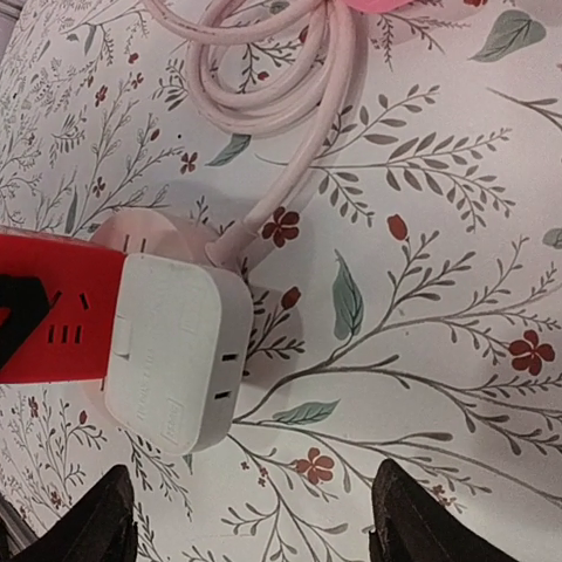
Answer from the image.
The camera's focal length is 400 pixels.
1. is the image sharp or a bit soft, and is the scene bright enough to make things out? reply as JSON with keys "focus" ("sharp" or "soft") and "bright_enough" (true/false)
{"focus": "soft", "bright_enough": true}
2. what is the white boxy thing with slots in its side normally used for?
It's normally used for plugging electrical devices into mains power.
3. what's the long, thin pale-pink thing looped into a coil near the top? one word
Cord
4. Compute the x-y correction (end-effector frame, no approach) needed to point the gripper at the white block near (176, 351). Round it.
1 inch to the left and 1 inch up, then it's aligned.
